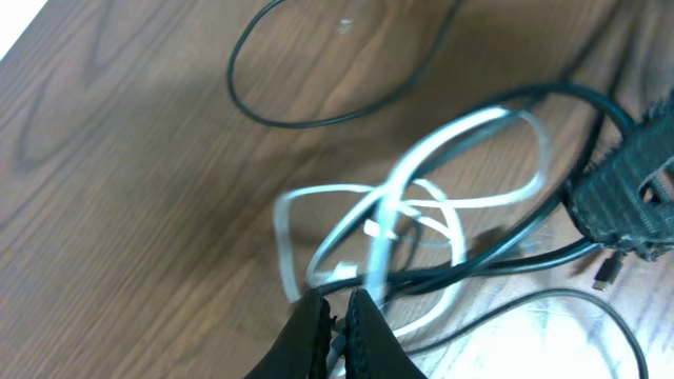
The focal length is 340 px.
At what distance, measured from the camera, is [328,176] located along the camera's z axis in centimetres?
28.0

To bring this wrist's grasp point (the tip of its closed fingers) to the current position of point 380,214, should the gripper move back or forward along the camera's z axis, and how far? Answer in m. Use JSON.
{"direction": "forward", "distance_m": 0.174}

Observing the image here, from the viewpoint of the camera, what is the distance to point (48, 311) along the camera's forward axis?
286 millimetres

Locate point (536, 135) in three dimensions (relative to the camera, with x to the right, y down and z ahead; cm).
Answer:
(15.4, -4.3, 26.7)

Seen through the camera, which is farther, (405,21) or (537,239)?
(405,21)

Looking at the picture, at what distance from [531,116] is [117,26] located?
0.397m

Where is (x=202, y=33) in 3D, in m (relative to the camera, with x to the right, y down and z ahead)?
(-0.132, -0.150, 0.326)

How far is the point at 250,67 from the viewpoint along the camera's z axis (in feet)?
1.020

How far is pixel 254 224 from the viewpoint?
0.918 feet

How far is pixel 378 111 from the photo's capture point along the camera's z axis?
0.942 ft

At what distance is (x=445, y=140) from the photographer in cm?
27.5

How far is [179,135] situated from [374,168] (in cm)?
17.7

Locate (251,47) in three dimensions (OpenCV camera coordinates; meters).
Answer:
(-0.082, -0.131, 0.315)

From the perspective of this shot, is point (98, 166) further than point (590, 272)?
Yes

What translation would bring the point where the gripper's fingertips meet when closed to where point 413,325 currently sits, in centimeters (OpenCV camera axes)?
(5.5, 6.6, 15.4)

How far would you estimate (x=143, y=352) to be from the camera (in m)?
0.269

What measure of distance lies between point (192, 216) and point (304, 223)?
3.84 inches

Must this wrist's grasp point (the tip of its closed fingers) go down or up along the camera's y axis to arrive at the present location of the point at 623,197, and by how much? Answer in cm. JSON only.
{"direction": "up", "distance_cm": 3.2}

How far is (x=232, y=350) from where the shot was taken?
26.1 centimetres

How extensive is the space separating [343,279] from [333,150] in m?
0.104

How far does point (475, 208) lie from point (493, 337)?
93 millimetres

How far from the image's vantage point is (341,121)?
28.9 cm

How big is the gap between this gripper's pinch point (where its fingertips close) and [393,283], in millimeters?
170

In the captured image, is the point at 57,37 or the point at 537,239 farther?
the point at 57,37

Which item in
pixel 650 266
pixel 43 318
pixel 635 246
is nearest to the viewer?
pixel 635 246

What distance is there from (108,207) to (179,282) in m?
0.097

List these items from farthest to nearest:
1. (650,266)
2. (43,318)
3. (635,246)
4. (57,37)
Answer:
(57,37), (43,318), (650,266), (635,246)
